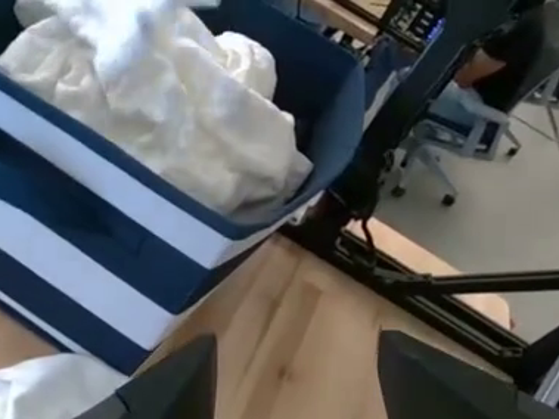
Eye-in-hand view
**Estimate the sideways and vertical offset of the white cloth at pixel (31, 396) from the gripper's line of sight. Use a full sentence.**
Move 7.6 inches left and 7.1 inches down to align with the white cloth at pixel (31, 396).

**If the end effector travels 4.7 inches straight along where it's pointed, does it stop short of the white cloth at pixel (31, 396)? Write 1 for yes and 0 for no.**
1

